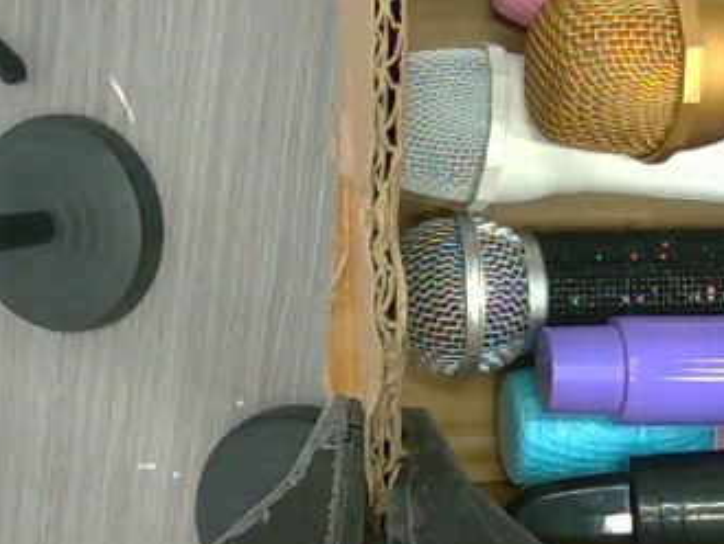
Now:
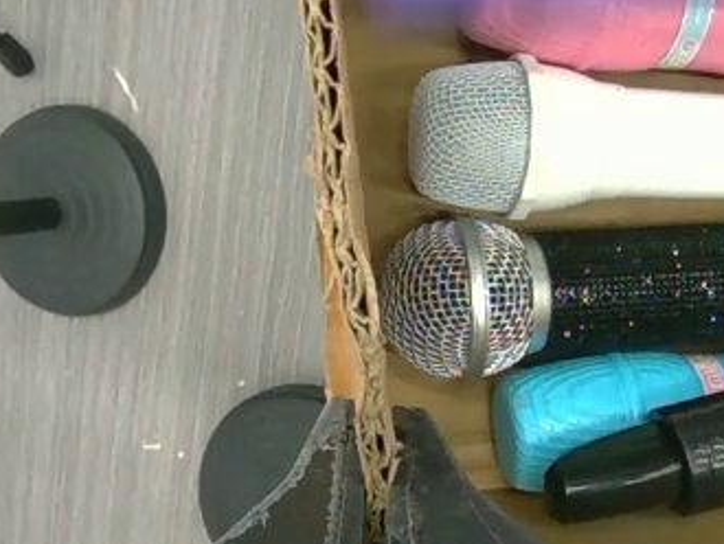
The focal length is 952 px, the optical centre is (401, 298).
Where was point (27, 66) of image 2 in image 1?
[19, 73]
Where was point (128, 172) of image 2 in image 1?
[124, 184]
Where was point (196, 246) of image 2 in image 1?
[194, 262]
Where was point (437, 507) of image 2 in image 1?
on the gripper
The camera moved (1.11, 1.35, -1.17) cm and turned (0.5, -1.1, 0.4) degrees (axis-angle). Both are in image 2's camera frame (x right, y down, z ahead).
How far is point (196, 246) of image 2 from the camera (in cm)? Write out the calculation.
Match in image 1: (194, 262)
Lens distortion: small
Without the rotation = (194, 262) rotated by (-0.5, 1.1, -0.4) degrees = (213, 272)
Parallax in y = 272 - 246 = 26 px
Pixels from centre = 272 - 298 = -26 px
Depth = (focal length * move down - pixels from centre * move ahead) / parallax = (952 * 1.35 - (-26) * (-1.17)) / 26 = (1285.2 - 30.42) / 26 = 1254.78 / 26 = 48.3 cm
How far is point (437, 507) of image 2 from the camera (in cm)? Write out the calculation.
Match in image 1: it moves with the camera, so can't triangulate
Depth by eye: about 9.8 cm
